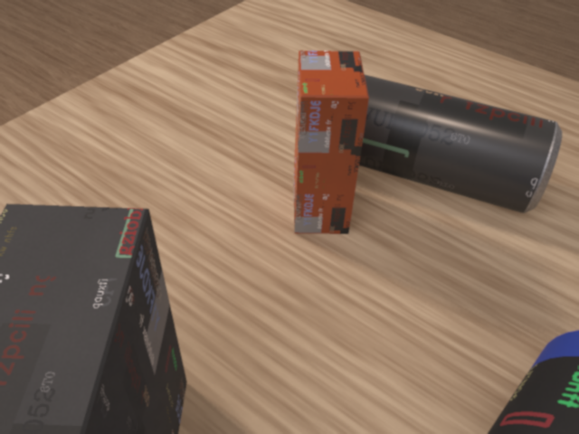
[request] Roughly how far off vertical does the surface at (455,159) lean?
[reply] 21°
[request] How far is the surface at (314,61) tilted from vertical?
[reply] 90°
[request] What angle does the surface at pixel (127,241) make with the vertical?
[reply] 90°
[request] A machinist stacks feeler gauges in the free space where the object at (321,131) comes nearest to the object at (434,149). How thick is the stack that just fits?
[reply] 0.6 centimeters
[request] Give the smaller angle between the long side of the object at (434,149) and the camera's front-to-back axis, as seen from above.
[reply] 68°
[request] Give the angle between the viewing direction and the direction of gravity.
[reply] 44°
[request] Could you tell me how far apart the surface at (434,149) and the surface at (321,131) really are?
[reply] 7.8 centimeters
